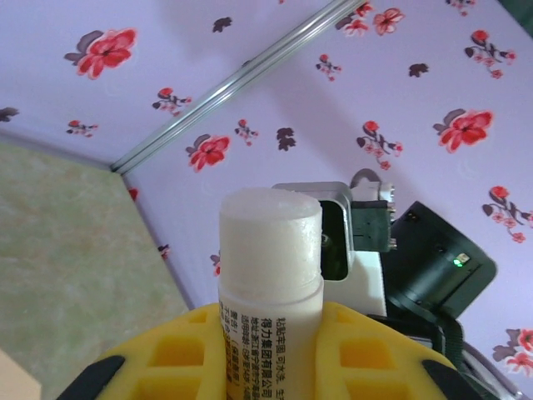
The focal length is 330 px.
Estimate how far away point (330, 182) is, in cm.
15.6
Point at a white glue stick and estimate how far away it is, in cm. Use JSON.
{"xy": [271, 283], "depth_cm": 6.6}
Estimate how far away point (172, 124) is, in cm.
81.8
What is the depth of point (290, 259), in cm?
6.6
